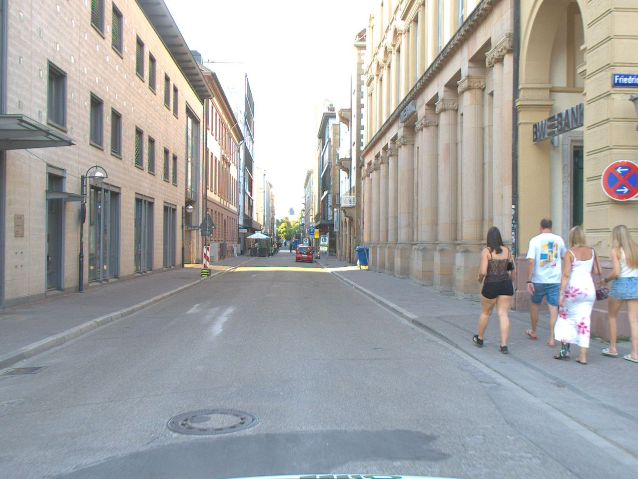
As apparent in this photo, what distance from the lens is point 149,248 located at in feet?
98.0

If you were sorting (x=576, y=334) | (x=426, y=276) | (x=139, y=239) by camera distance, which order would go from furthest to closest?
(x=139, y=239)
(x=426, y=276)
(x=576, y=334)

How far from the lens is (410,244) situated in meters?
28.0

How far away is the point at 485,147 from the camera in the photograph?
18.0 m

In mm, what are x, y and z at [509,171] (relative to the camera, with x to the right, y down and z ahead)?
(4291, -1457, 14492)

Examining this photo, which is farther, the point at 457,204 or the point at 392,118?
the point at 392,118

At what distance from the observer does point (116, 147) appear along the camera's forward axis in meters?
24.0

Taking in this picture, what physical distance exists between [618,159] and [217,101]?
4801 centimetres

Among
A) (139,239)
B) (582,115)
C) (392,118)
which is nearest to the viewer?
(582,115)

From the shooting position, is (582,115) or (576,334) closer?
(576,334)

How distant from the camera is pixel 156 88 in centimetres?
3037

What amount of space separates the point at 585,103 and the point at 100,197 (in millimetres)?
16371

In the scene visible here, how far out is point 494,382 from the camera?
6.84m

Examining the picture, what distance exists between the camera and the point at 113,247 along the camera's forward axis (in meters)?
24.1

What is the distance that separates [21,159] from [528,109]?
11663mm

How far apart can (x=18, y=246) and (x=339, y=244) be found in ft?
176

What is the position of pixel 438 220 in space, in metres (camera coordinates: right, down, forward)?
(4.38, -0.64, 23.57)

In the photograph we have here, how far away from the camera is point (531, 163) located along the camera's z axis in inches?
553

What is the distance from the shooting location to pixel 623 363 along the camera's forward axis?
7.77 meters

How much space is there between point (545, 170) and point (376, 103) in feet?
81.6

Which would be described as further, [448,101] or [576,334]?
[448,101]

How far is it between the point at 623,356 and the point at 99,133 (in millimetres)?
18369

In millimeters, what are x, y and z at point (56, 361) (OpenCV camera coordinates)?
(-3496, 1547, 8570)
